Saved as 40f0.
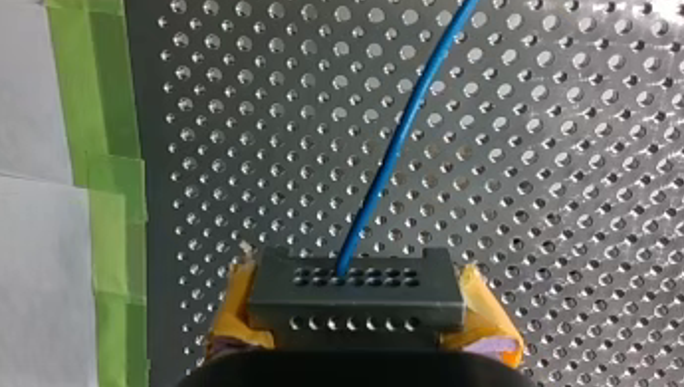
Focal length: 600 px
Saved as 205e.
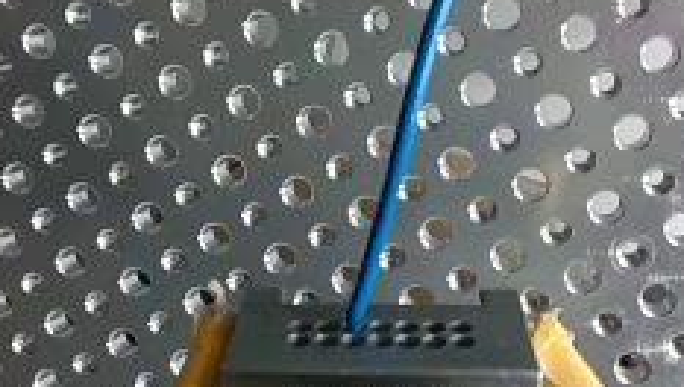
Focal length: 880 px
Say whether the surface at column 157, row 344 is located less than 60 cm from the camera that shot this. yes
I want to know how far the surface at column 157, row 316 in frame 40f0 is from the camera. It's about 44.8 cm away.
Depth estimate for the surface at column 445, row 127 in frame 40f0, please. 37.2 cm or so.
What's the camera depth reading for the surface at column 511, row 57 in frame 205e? I'd say 22.5 cm.
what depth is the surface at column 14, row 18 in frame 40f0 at Estimated at 38.1 cm.
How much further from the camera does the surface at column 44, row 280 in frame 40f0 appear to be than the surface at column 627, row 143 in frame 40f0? Depth difference is 9.1 cm.
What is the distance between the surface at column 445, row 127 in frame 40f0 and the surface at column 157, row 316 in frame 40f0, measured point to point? Best guess: 25.4 cm.
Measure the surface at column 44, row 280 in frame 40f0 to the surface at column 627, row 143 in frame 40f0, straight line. Straight line: 41.8 cm.
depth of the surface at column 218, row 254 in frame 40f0 Somewhere near 42.3 cm.
